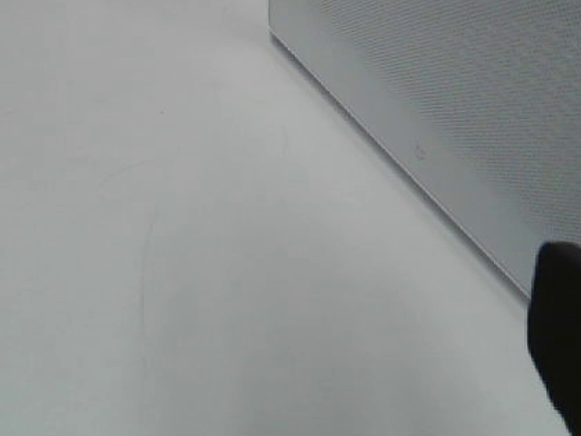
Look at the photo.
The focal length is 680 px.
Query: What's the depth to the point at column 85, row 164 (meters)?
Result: 0.468 m
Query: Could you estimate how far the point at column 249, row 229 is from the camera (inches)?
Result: 17.4 in
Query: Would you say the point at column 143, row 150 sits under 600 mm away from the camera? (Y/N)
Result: Y
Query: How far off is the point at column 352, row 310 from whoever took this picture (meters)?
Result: 0.411 m
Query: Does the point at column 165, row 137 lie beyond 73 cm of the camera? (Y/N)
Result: N
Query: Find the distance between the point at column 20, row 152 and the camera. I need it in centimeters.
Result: 47.2 cm
